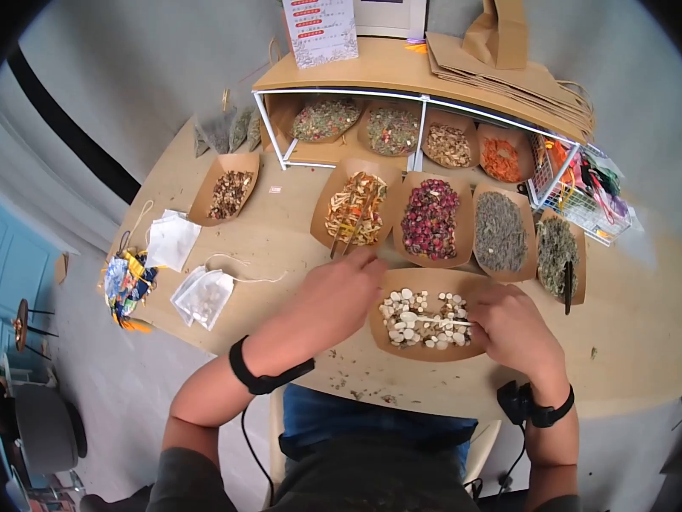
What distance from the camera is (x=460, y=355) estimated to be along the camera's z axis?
31.8cm

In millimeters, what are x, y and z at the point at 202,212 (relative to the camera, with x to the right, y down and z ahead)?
(-276, -91, 470)

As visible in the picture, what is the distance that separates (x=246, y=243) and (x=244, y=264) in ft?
0.134

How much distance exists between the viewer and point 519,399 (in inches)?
9.17

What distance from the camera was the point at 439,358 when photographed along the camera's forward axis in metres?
0.320

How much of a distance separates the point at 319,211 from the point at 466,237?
232 millimetres

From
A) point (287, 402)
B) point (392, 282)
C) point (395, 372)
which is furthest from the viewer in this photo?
point (287, 402)

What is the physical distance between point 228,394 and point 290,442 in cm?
28.0

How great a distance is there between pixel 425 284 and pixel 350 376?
0.168m

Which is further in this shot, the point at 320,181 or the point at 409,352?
the point at 320,181

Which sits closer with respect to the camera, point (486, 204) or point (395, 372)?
point (395, 372)

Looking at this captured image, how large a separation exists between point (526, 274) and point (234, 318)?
464 mm

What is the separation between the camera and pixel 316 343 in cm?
24.0

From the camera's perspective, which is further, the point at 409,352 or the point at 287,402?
the point at 287,402

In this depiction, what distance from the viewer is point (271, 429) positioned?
0.496m

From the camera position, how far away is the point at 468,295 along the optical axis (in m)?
0.348

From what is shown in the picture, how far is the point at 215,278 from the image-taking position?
385mm

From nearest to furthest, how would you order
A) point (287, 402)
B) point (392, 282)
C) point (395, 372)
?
point (395, 372) < point (392, 282) < point (287, 402)

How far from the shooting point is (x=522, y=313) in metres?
0.227

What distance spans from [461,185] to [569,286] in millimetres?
264

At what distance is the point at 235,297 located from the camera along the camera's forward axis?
15.43 inches

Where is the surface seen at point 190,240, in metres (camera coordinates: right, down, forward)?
(-0.288, -0.035, 0.446)

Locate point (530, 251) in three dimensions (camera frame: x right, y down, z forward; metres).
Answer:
(0.312, -0.014, 0.352)
